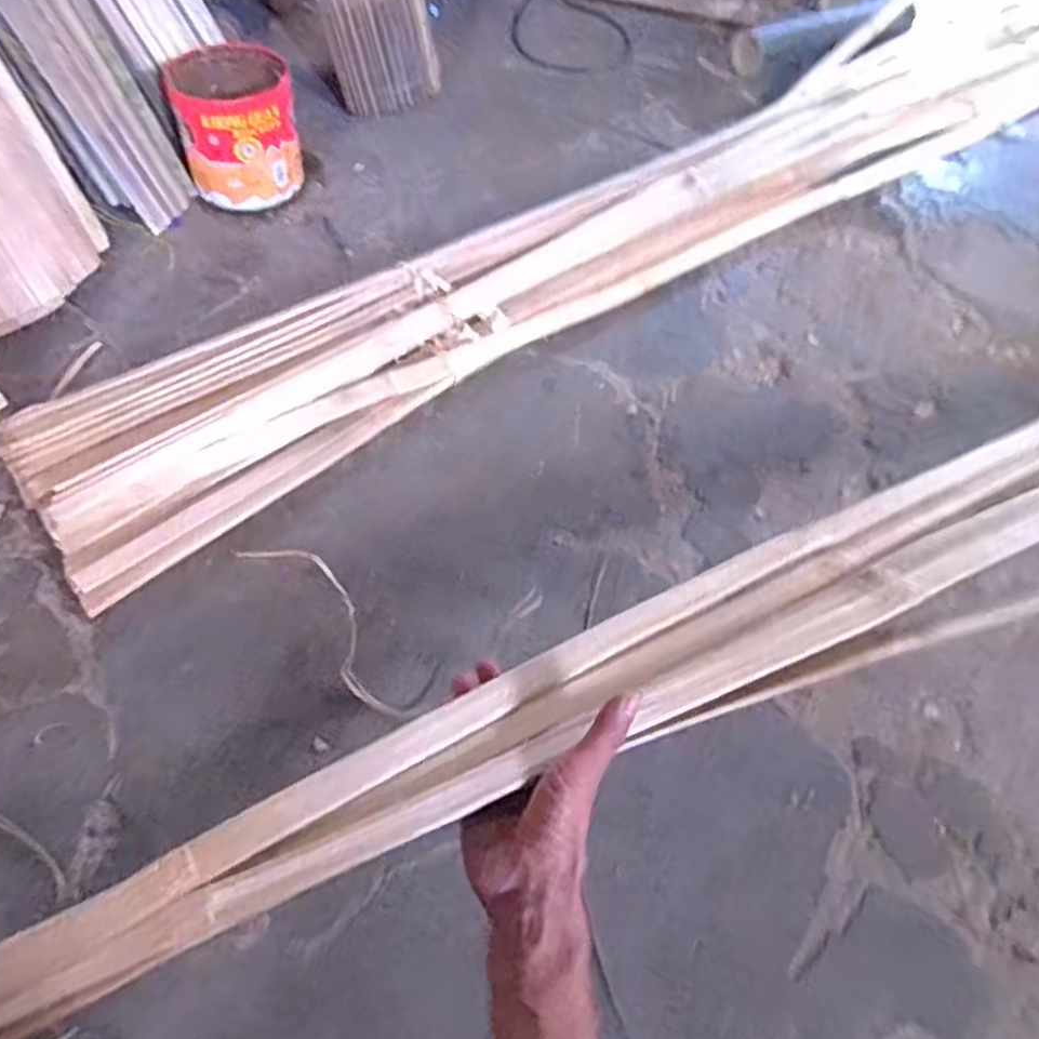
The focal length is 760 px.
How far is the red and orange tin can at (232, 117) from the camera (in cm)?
102.5
